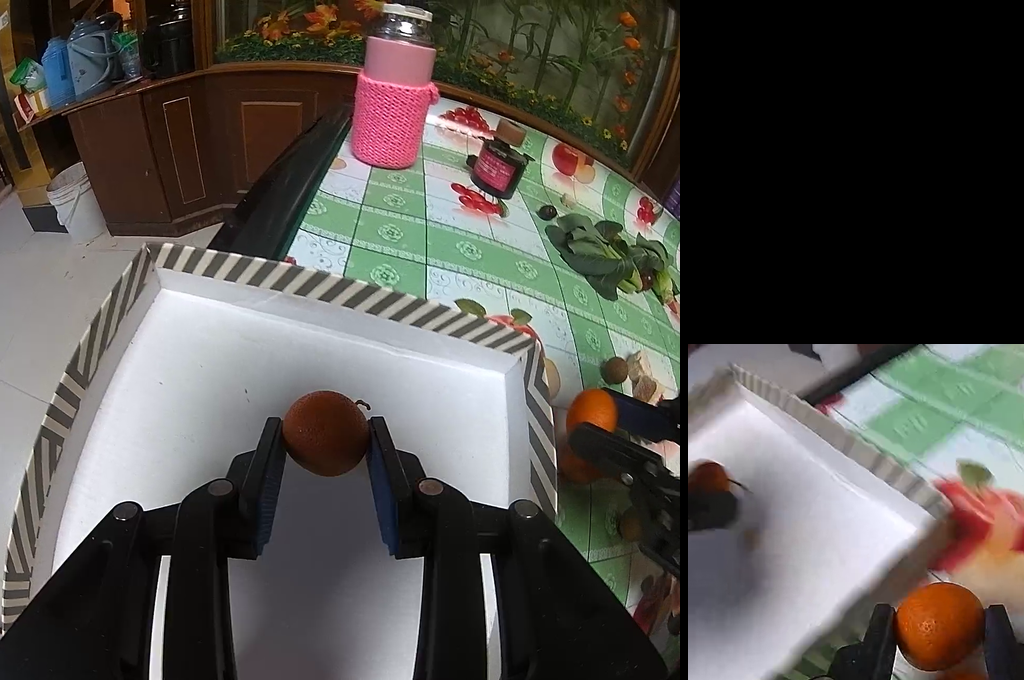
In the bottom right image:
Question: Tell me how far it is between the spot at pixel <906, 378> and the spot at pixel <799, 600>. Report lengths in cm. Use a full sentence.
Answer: The Euclidean distance from the spot at pixel <906, 378> to the spot at pixel <799, 600> measures 19.6 cm.

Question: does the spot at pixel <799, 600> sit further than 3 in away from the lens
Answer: yes

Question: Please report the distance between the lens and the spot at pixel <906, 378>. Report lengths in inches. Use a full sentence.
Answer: The spot at pixel <906, 378> lies at roughly 11.1 in from the camera.

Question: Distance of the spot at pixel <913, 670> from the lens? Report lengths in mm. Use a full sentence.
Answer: The spot at pixel <913, 670> has a depth from the camera of 143 mm.

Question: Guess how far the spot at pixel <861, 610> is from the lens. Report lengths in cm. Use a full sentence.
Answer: The camera sees the spot at pixel <861, 610> at a depth of 14.2 cm.

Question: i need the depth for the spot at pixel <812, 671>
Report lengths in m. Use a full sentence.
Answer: The z-distance from the camera to the spot at pixel <812, 671> is 0.137 m.

